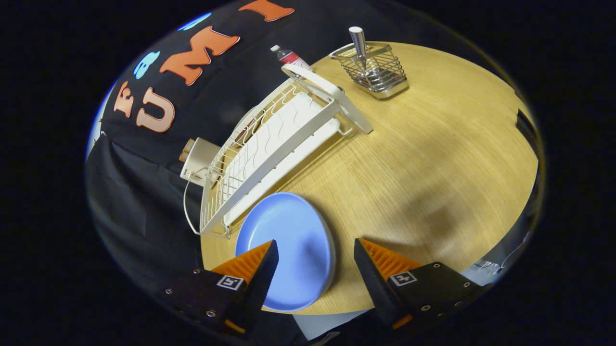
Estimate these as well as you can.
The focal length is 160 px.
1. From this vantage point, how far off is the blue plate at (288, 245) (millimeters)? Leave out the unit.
193
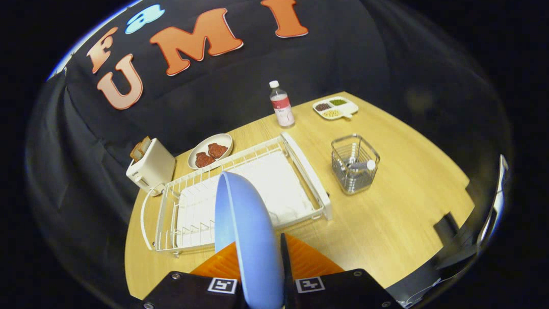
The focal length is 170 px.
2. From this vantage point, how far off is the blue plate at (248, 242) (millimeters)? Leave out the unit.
83
